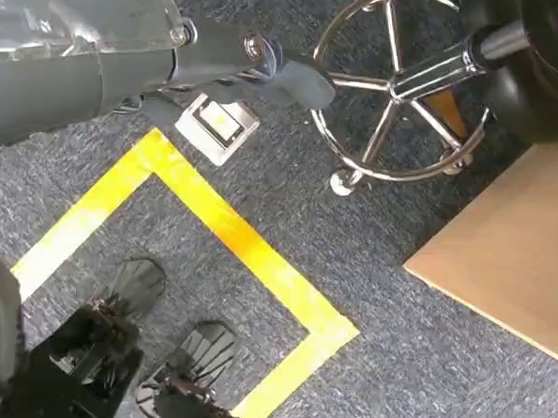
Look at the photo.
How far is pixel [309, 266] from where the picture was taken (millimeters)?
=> 821
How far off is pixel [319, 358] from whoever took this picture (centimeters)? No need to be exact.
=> 84
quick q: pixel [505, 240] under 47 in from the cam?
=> yes
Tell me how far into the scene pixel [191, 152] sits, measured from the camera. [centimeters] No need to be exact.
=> 77
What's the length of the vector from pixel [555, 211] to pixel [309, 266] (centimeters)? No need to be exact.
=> 41
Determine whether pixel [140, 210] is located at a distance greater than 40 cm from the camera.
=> yes
